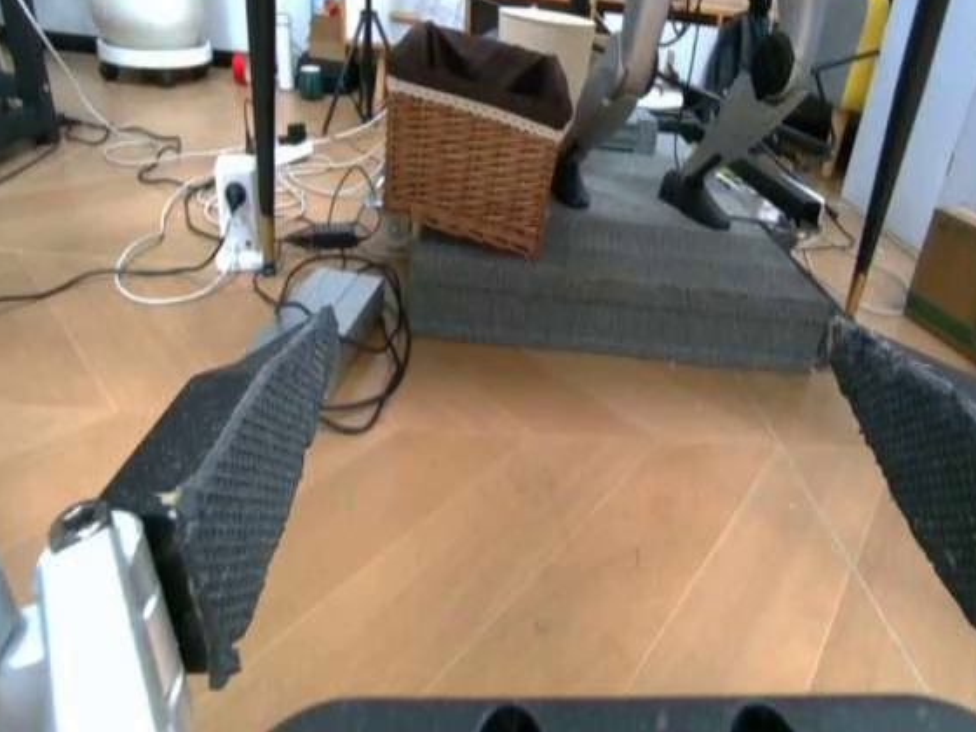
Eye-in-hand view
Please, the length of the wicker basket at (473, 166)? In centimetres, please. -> about 28.4 cm
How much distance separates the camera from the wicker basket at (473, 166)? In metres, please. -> about 0.978 m
